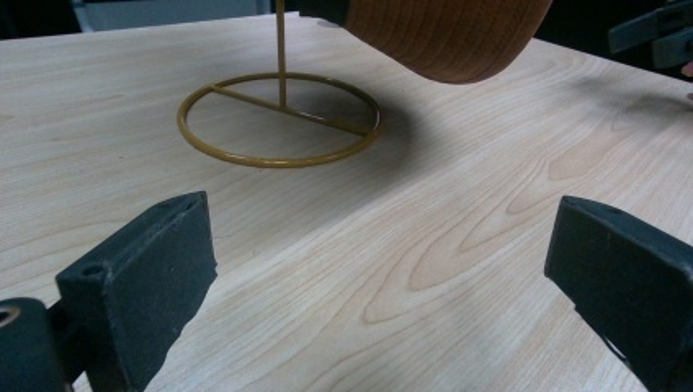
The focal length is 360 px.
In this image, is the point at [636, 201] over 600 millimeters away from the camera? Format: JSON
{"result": false}
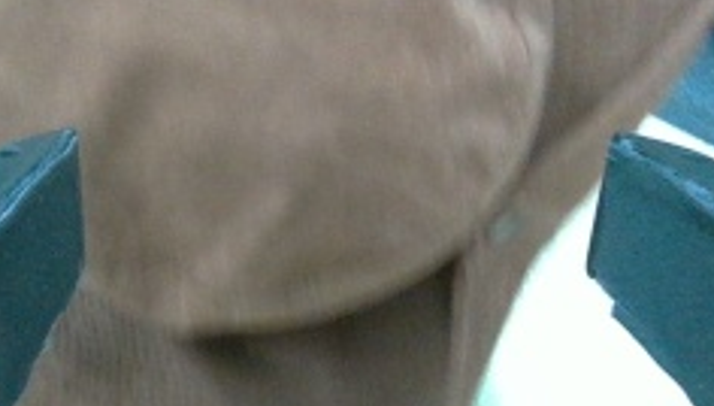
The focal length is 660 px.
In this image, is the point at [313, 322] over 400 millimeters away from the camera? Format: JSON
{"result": false}
